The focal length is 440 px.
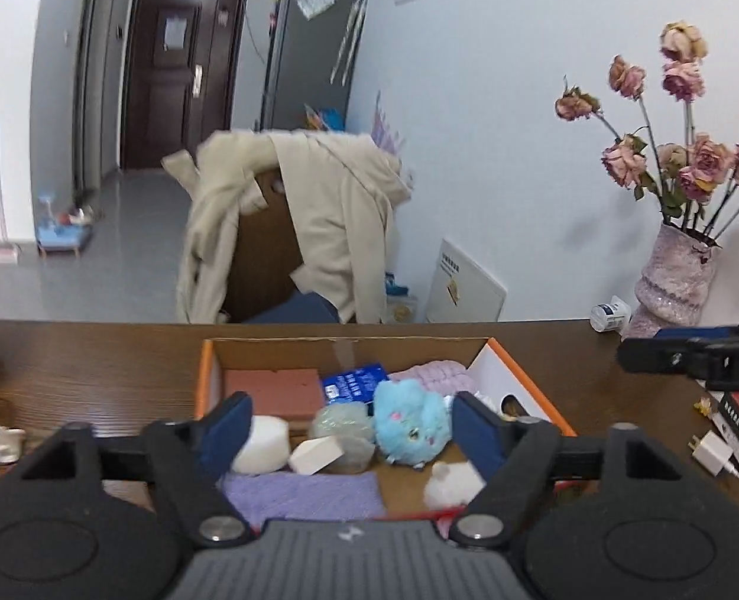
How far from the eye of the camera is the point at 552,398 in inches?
21.21

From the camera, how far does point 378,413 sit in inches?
15.77

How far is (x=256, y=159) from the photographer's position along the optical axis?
968mm

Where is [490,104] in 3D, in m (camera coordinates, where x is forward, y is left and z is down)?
(1.272, -0.389, -0.617)

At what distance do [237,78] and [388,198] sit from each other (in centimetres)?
365.6

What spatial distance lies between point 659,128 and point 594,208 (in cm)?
25.3

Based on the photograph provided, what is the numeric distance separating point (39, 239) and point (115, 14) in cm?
234.0

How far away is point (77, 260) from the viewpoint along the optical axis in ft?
7.08

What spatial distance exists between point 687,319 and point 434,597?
0.76 meters

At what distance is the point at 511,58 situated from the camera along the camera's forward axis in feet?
3.74

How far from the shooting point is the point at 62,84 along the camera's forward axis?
7.011 ft

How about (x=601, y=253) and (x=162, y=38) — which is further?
(x=162, y=38)

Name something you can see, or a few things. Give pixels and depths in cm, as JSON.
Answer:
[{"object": "white plush", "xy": [453, 481], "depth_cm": 33.8}, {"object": "purple cloth", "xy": [301, 493], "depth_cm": 31.8}, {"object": "orange-rimmed cardboard box", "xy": [495, 376], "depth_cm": 48.4}, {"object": "white sponge roll", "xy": [266, 443], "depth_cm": 34.7}, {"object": "beige coat", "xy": [330, 212], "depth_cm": 104.3}, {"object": "pink towel", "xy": [431, 372], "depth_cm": 48.2}]

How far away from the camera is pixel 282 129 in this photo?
272.1 centimetres

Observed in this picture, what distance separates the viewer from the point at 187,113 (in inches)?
152.74

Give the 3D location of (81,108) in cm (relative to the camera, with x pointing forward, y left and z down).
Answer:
(270.2, 226.0, -150.8)

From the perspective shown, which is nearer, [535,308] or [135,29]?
[535,308]

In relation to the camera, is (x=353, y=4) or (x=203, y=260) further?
(x=353, y=4)
